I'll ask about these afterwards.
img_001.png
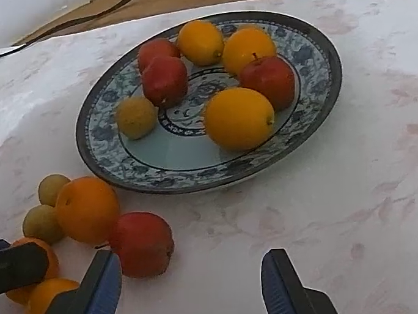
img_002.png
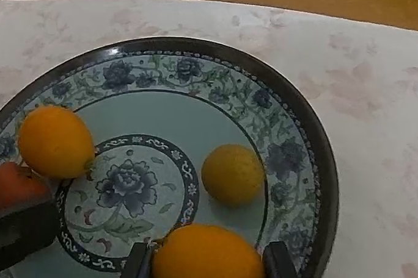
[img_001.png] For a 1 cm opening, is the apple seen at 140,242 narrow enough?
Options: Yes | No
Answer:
No
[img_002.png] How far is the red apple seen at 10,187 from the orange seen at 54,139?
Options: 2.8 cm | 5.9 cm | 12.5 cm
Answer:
2.8 cm
